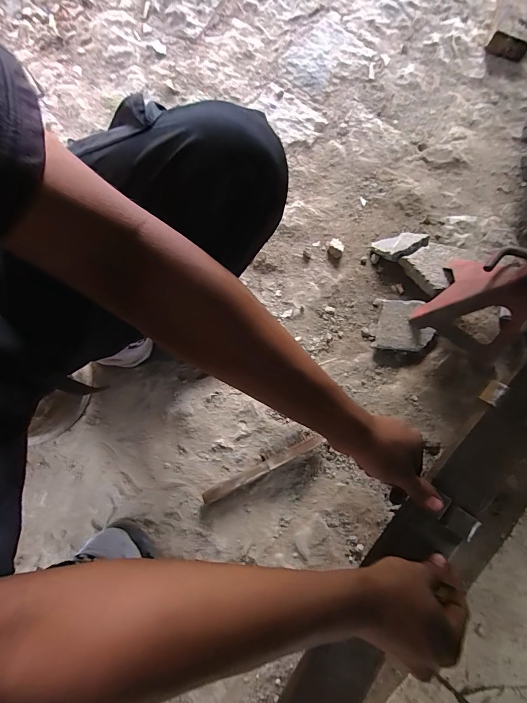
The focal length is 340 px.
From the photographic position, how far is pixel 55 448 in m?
0.625

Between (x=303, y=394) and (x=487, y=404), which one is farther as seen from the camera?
(x=487, y=404)

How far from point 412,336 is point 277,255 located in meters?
0.322

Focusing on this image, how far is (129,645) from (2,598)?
8.4 centimetres

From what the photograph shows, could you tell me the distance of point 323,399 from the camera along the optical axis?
30.0 cm

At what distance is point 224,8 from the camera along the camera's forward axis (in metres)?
0.844

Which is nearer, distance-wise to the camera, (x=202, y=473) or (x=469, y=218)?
(x=202, y=473)

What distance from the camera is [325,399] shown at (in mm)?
300

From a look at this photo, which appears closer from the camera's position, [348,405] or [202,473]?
[348,405]

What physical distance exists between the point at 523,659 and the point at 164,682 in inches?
25.74

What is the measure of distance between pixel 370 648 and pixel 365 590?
0.448 ft

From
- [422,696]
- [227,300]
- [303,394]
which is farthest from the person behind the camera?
[422,696]

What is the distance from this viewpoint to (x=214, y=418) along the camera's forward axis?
64.4 cm

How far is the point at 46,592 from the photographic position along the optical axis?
0.219 m

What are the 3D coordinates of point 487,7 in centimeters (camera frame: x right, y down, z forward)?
(52.2, -79.4, 82.5)

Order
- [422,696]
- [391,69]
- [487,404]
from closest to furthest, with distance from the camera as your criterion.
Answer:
1. [487,404]
2. [422,696]
3. [391,69]

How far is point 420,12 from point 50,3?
2.807 feet

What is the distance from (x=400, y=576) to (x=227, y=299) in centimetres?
28.5

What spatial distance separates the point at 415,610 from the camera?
271mm

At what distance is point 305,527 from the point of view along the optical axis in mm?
581

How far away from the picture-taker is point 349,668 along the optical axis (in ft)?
1.110

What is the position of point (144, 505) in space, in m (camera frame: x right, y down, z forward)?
(-0.212, 0.278, 0.602)

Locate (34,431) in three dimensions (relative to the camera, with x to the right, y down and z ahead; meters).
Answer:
(-0.386, 0.138, 0.576)
